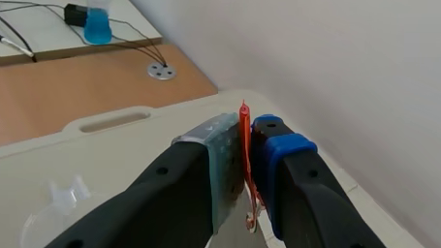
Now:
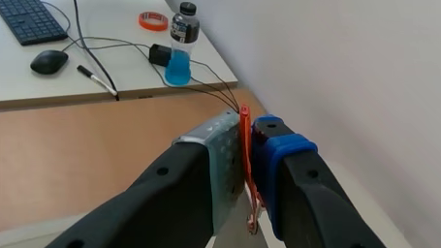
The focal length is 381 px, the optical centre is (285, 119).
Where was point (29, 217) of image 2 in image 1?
out of view
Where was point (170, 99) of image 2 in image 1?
[92, 58]
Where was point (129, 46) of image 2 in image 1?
[39, 7]
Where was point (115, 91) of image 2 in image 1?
[32, 53]
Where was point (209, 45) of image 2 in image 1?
[129, 4]
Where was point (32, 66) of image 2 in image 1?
out of view
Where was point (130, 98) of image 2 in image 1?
[49, 59]
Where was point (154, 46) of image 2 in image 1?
[69, 6]
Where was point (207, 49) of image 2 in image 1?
[128, 8]
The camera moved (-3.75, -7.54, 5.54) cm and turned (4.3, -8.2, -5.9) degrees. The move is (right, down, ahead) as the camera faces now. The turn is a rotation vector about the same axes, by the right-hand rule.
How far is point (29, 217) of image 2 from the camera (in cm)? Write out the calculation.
Same point in image 1: out of view, so can't triangulate
Depth by eye ≈ 66.6 cm
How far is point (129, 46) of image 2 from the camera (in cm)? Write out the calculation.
Same point in image 1: (39, 7)
Lens distortion: too large to triangulate
Depth by eye ≈ 110.3 cm
